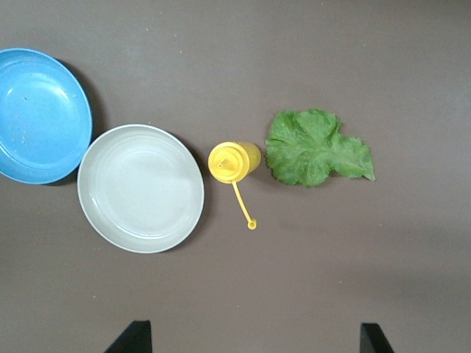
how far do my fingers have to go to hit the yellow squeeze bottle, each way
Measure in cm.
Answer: left 4.2 / up 7.9 / forward 23.8
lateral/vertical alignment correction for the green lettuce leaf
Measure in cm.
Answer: right 4.8 / up 9.7
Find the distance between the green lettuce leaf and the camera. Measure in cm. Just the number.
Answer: 52.0
